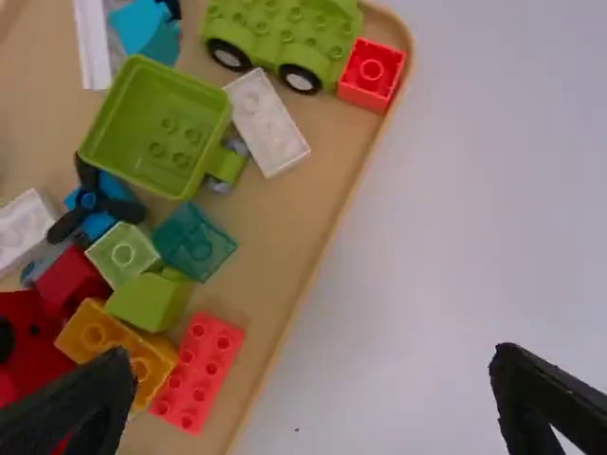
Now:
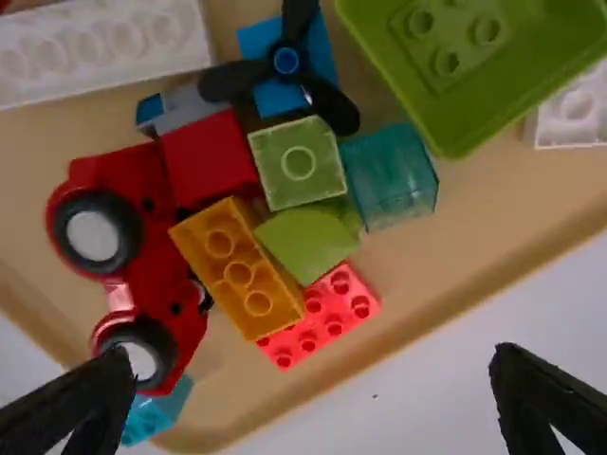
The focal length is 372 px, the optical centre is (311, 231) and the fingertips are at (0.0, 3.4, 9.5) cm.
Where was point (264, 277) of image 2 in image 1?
[134, 346]
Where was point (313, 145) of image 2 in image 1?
[127, 239]
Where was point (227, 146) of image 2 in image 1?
[72, 264]
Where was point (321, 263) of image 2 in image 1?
[158, 310]
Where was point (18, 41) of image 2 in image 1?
out of view
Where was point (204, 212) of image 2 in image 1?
[74, 318]
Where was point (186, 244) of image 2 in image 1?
[69, 348]
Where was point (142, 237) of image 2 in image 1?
[13, 347]
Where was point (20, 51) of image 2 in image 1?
out of view
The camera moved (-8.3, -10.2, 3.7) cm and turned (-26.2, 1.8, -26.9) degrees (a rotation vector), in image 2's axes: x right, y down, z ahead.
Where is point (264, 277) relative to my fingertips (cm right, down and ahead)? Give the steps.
Same point in image 1: (134, 346)
Lens distortion: small
Corrected for the turn = (134, 346) rotated by (26.2, -1.8, 26.9) degrees = (123, 80)
Parallax in y = 80 - 277 = -197 px
Pixels from centre = 80 - 231 = -151 px
Depth = (focal length × move down - pixels from centre × move ahead) / parallax = (372 × (-10.2) - (-151) × 3.7) / (-197) = (-3794.4 - (-558.7)) / (-197) = -3235.7 / (-197) = 16.4 cm
Right of the camera = (x - centre x) × depth / focal length = (264 - 311) × 16.4 / 372 = -2.1 cm
Down from the camera = (y - centre y) × depth / focal length = (277 - 231) × 16.4 / 372 = 2.0 cm
Offset = (right, down, depth) - fingertips = (-2.1, 2.0, 16.4) - (0.0, 3.4, 9.5) = (-2.1, -1.4, 6.9) cm
Between the fingers? no
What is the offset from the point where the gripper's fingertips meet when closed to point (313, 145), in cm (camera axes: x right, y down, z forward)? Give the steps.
Same point in image 1: (127, 239)
Lens distortion: small
Corrected for the turn = (127, 239) rotated by (26.2, -1.8, 26.9) degrees = (144, -46)
Parallax in y = -46 - 145 = -191 px
Pixels from centre = -46 - 231 = -277 px
Depth = (focal length × move down - pixels from centre × move ahead) / parallax = (372 × (-10.2) - (-277) × 3.7) / (-191) = (-3794.4 - (-1024.9)) / (-191) = -2769.5 / (-191) = 14.5 cm
Right of the camera = (x - centre x) × depth / focal length = (313 - 311) × 14.5 / 372 = 0.1 cm
Down from the camera = (y - centre y) × depth / focal length = (145 - 231) × 14.5 / 372 = -3.4 cm
Offset = (right, down, depth) - fingertips = (0.1, -3.4, 14.5) - (0.0, 3.4, 9.5) = (0.1, -6.8, 5.0) cm
Between the fingers? no
